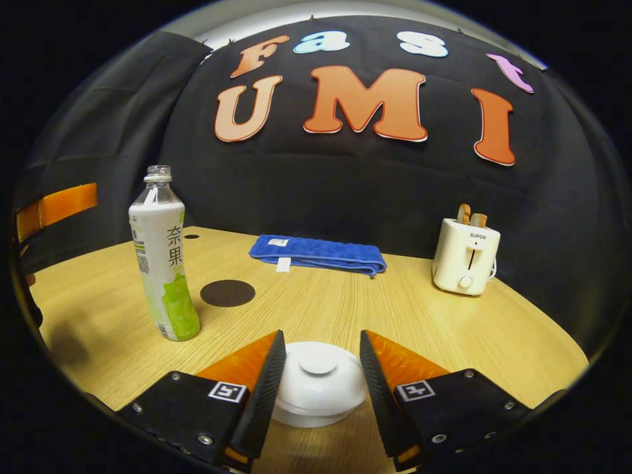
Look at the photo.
the white lidded teacup at (x=318, y=395) range from camera - 0.091m.
farther of the white toaster at (x=466, y=257) and the wooden table at (x=423, y=330) - The white toaster.
measured depth of the dark round coaster at (x=227, y=293) - 0.328m.
the folded blue towel at (x=318, y=254) camera depth - 0.533m.
deeper object, the spot at (x=257, y=87) vs the spot at (x=436, y=160) - The spot at (x=257, y=87).
depth of the spot at (x=255, y=279) - 0.401m.
the spot at (x=166, y=170) distance from lens - 0.154m.
depth at the spot at (x=345, y=273) - 0.483m.
